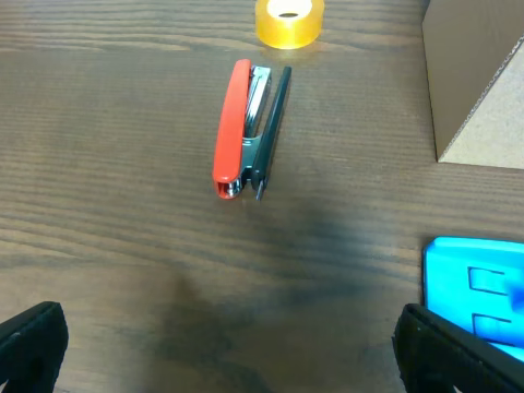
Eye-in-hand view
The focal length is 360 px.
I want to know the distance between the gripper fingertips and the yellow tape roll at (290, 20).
I estimate 23.4 centimeters.
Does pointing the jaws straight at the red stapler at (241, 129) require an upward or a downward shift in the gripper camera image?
Move the hand up.
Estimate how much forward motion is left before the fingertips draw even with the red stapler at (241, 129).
Roughly 13.2 centimeters.
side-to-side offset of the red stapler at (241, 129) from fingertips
0.9 centimeters to the right to line up with the red stapler at (241, 129).
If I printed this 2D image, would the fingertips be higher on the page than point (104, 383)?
Yes.
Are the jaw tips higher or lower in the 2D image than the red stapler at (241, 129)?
In the 2D image, the jaw tips appear lower than the red stapler at (241, 129).
